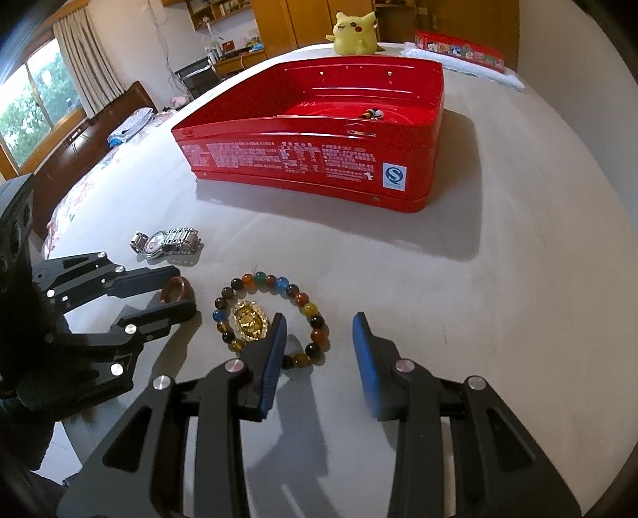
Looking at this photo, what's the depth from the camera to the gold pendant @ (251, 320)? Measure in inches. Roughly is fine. 5 in or so.
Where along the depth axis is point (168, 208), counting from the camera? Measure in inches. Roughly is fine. It's 9 in away.
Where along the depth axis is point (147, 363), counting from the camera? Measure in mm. It's about 130 mm away.
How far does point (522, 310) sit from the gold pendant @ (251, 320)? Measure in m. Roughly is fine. About 0.16 m, straight-line.
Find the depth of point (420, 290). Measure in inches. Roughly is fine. Somewhere near 5 in.
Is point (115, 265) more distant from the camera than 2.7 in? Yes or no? Yes.
